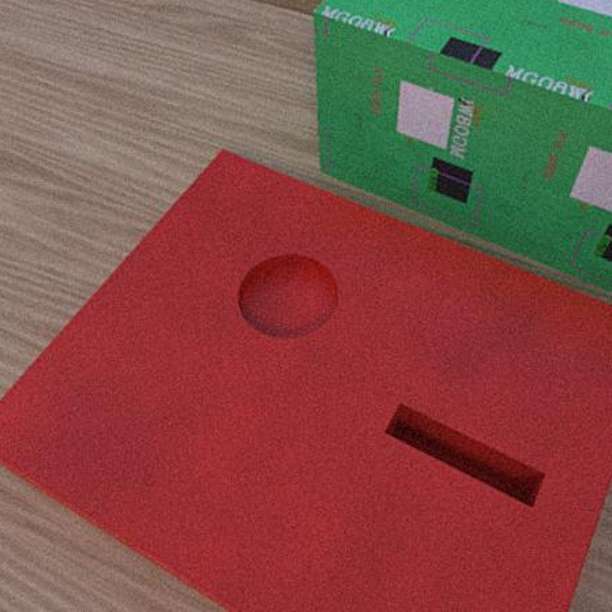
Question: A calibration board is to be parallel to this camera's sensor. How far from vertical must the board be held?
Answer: 57 deg

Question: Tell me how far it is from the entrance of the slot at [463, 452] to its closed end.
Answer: 2.4 centimetres

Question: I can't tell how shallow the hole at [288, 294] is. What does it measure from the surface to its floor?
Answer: 0.9 centimetres

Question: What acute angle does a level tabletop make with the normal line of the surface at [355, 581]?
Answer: 90 deg

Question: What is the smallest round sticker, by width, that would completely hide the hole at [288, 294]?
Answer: 3.9 centimetres

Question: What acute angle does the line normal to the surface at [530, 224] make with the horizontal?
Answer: 0 deg

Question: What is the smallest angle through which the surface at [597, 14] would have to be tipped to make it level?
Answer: 0 deg

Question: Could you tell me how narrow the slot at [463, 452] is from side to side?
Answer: 1.2 centimetres

